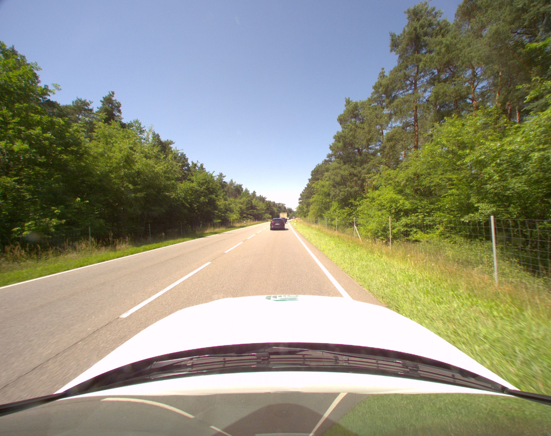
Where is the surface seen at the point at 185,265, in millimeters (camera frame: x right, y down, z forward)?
(-3070, 1571, 6747)

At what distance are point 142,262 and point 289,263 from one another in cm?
525

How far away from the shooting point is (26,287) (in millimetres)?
4846

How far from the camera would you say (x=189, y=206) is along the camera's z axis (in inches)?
1126

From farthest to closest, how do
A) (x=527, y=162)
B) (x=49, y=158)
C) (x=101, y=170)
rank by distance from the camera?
(x=101, y=170), (x=49, y=158), (x=527, y=162)

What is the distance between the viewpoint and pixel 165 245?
12.1 meters

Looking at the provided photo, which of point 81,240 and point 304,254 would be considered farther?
point 81,240

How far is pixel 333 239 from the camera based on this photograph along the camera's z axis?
13.6 meters

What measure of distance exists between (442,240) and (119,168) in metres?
21.0

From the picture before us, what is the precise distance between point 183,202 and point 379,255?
2333cm

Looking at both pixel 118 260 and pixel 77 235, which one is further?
pixel 77 235

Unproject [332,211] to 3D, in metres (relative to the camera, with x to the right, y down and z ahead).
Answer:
(8.13, -0.78, 31.30)

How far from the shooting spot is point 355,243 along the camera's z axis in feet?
34.1

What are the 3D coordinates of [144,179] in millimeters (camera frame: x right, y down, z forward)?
(-10413, -2823, 15926)

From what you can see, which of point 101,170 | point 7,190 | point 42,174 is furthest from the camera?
point 101,170

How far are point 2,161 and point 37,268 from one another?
7030 millimetres

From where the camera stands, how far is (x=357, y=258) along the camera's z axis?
22.9ft

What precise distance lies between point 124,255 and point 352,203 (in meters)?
28.5

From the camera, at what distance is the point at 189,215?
2971cm

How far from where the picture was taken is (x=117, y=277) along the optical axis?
5.45 meters

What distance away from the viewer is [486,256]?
682 centimetres

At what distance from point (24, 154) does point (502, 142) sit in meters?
19.0

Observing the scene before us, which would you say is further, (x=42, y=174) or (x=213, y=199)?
(x=213, y=199)
